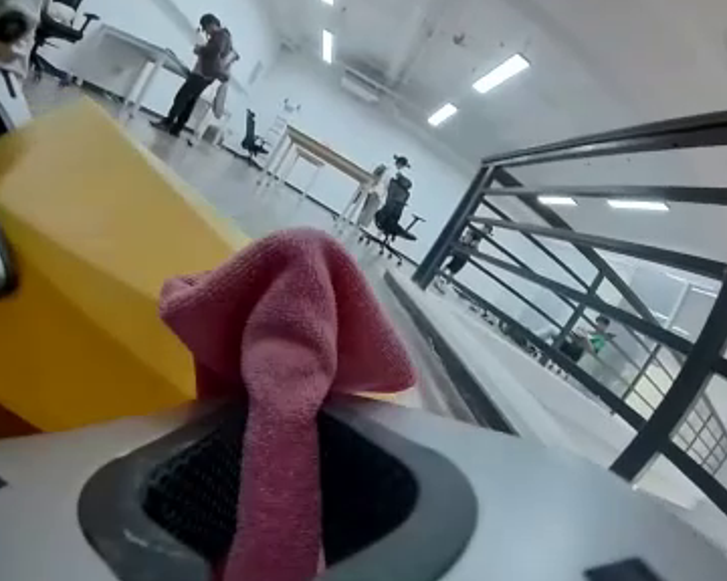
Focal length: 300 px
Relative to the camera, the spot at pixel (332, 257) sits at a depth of 3.9 in.
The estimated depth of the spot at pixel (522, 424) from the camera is 28.0 in.
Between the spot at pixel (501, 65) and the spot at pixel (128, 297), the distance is 175.7 in.
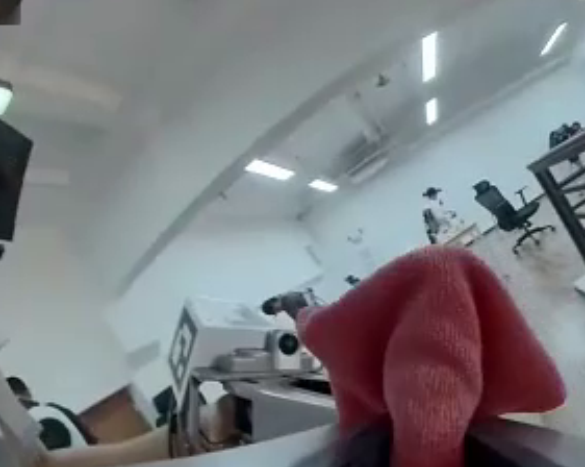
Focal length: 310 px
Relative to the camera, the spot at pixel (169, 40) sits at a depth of 97.1 in.
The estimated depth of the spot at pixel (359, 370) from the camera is 3.9 in.
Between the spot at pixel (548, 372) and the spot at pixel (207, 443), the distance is 8.8 in.
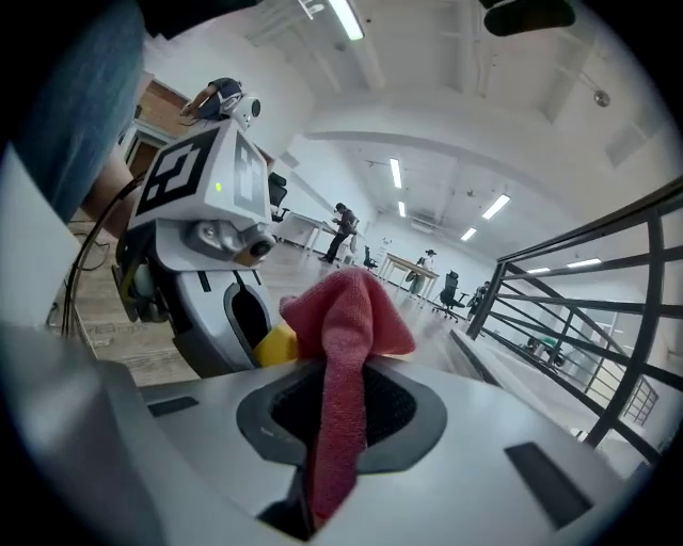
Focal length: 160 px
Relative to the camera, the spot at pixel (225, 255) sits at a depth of 3.6 in.
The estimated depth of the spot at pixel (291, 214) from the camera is 138.3 in.
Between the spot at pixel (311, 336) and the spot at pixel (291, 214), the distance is 153.1 in.
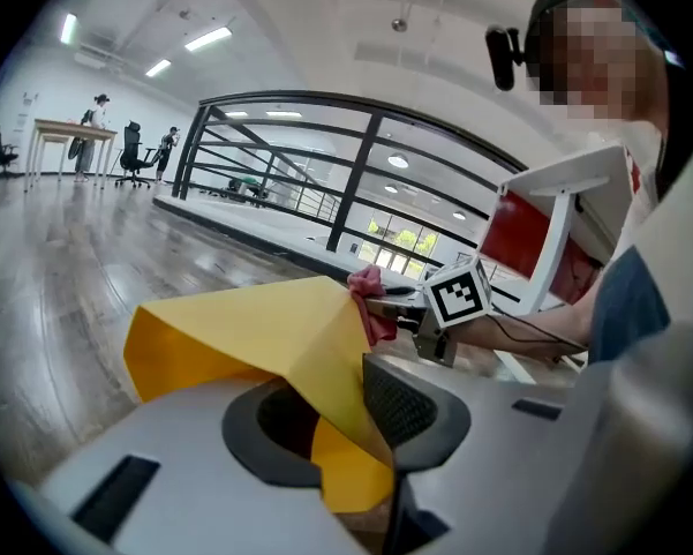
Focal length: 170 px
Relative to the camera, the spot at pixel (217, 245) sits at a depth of 29.3 in.
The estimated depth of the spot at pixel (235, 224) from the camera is 36.7 in.
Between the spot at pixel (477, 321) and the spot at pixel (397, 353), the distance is 11.4 in.
